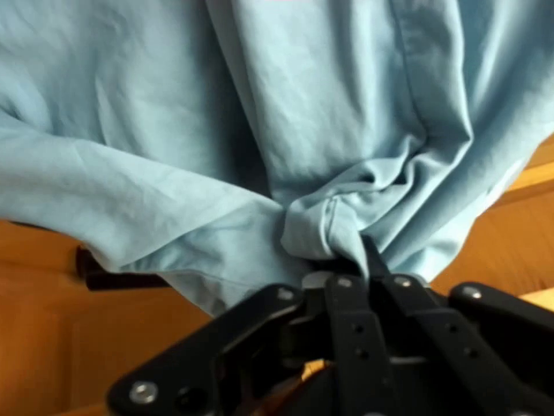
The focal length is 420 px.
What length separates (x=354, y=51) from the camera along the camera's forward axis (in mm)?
148

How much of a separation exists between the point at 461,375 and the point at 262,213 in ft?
0.311

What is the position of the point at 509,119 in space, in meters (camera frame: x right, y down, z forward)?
(0.082, -0.031, 0.151)

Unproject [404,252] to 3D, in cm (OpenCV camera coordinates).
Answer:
(4.7, 1.6, 15.7)

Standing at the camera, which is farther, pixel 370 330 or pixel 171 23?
pixel 171 23

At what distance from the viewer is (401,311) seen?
0.111 metres

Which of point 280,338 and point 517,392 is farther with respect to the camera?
point 280,338

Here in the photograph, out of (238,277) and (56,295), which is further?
(56,295)

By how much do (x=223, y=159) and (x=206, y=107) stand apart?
0.022 meters

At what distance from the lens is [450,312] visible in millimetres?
104

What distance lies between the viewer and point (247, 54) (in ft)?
0.480

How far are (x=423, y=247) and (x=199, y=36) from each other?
0.116m

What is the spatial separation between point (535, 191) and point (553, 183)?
0.72 inches

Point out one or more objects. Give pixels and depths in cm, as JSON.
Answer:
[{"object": "cloth", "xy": [309, 104], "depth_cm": 15.6}]

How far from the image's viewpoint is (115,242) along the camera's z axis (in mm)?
157

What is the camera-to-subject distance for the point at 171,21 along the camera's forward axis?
157 mm

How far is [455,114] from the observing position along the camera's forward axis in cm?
15.1

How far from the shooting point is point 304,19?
0.148 metres
